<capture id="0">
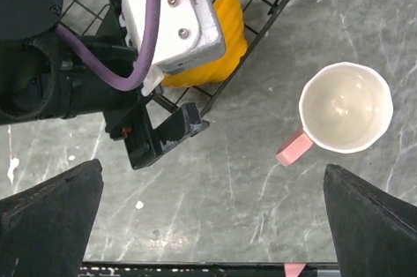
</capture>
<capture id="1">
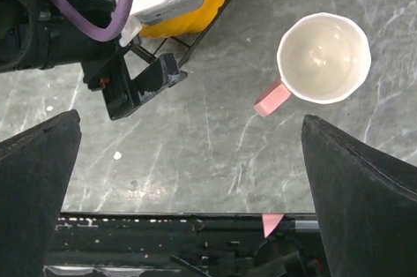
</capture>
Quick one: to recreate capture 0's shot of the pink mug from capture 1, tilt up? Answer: Yes.
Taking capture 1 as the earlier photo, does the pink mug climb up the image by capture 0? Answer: No.
